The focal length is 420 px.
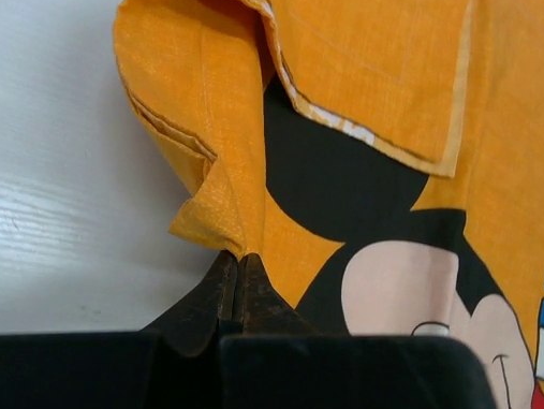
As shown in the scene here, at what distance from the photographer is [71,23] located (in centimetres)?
21.6

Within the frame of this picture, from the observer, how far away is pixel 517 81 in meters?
0.38

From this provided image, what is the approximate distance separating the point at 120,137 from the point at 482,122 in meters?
0.28

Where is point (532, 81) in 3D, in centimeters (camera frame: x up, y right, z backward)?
(11.3, 24.0, -39.4)

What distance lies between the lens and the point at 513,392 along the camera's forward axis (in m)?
0.33

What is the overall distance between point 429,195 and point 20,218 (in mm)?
261

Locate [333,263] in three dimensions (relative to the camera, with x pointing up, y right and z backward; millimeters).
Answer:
(-37, 38, -263)

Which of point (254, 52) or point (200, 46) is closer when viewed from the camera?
point (200, 46)

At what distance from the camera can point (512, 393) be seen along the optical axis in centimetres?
32.4

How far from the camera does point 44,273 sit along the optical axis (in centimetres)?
19.3

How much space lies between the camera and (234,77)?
199 millimetres

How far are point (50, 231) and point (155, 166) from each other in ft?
0.20

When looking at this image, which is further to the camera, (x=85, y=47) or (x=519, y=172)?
(x=519, y=172)

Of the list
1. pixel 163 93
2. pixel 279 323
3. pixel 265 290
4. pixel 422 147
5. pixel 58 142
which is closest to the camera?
pixel 279 323

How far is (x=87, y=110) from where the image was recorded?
0.21 metres

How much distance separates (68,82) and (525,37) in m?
0.40

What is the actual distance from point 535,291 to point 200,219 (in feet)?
1.07

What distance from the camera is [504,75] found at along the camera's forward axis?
0.37 metres

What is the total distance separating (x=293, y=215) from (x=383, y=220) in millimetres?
69

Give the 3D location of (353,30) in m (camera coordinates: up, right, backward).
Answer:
(0.121, 0.056, -0.295)

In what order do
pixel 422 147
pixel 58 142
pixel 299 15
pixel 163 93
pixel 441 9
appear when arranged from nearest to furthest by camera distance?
pixel 163 93, pixel 58 142, pixel 299 15, pixel 422 147, pixel 441 9

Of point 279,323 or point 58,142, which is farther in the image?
point 58,142

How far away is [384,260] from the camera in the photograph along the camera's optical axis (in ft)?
0.92
